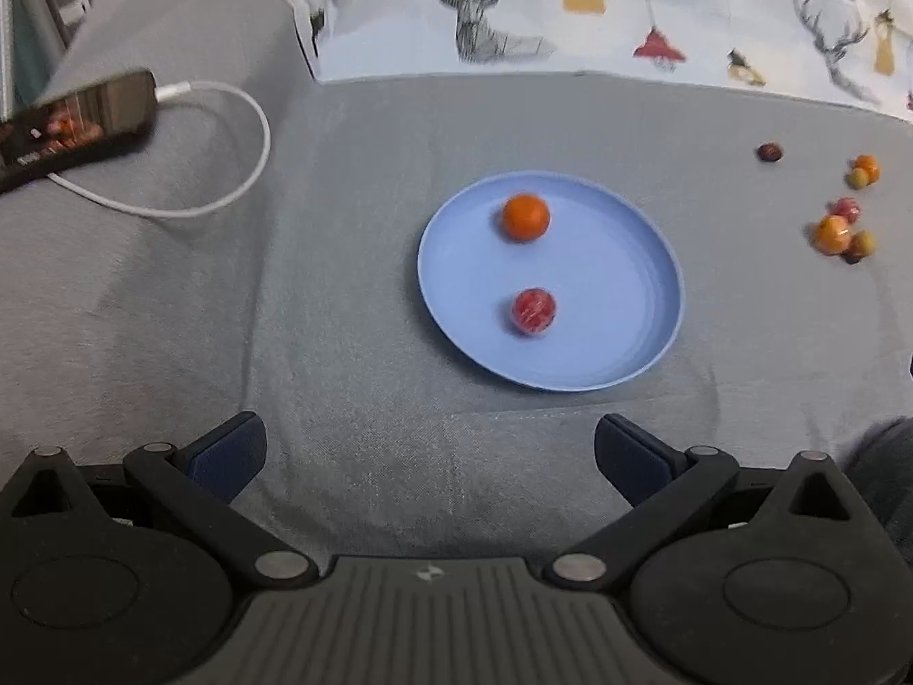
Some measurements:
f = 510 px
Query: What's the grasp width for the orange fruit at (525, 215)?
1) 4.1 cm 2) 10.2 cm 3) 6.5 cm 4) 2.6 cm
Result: 1
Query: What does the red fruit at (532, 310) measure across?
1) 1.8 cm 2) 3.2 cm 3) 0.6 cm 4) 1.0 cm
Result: 2
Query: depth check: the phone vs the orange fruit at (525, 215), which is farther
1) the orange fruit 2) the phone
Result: 1
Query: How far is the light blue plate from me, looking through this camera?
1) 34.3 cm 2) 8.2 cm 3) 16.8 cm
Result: 1
